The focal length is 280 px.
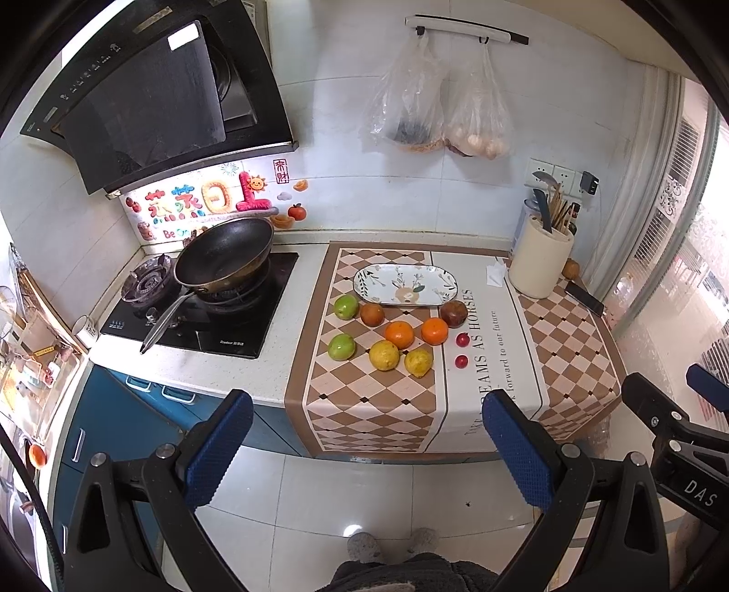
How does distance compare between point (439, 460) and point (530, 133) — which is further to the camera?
point (439, 460)

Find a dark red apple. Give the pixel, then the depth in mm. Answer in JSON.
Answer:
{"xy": [454, 314], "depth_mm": 626}

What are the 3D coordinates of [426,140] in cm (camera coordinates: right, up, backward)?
(14.7, 41.1, -58.2)

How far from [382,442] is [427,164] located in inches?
29.83

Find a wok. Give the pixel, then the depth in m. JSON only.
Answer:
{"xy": [223, 260], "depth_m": 0.768}

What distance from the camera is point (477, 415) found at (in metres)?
0.525

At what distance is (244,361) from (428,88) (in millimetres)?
759

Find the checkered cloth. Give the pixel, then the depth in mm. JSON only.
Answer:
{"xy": [365, 410], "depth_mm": 531}

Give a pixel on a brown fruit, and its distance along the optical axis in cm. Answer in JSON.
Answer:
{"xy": [373, 314], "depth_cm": 64.3}

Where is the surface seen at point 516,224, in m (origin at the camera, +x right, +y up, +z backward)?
(0.500, 0.284, -0.806)

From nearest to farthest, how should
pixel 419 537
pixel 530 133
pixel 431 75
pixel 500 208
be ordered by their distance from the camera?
pixel 431 75 < pixel 530 133 < pixel 500 208 < pixel 419 537

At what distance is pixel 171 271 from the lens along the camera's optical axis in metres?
0.820

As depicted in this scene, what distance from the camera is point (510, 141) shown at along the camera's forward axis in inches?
21.26

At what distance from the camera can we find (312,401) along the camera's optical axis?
0.539 m

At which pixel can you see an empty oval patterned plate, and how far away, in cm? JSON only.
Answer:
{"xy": [405, 285], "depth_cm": 75.6}

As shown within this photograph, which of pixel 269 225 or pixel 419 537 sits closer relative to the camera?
pixel 269 225

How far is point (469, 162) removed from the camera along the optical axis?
678 mm

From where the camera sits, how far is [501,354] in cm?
60.1

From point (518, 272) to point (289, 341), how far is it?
656mm

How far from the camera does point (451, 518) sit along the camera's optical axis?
36.59 inches

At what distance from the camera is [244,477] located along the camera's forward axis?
1.061 m

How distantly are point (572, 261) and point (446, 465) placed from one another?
1008 mm
